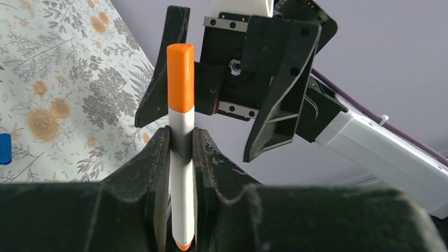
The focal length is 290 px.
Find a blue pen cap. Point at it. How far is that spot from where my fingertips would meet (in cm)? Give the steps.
Where the fingertips would meet: at (184, 135), depth ≈ 14.9 cm
Blue pen cap: at (3, 146), depth ≈ 30.6 cm
Ahead = object depth - fingertip depth = 30.6 - 14.9 = 15.7 cm
Right of the fingertips ≈ -19.7 cm
Down from the fingertips ≈ 3.2 cm
Straight-line distance = √(ahead² + right² + down²) = √(15.7² + (-19.7)² + 3.2²) = 25.4 cm
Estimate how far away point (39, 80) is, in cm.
39.9
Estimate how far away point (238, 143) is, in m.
0.77
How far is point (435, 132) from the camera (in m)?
0.63
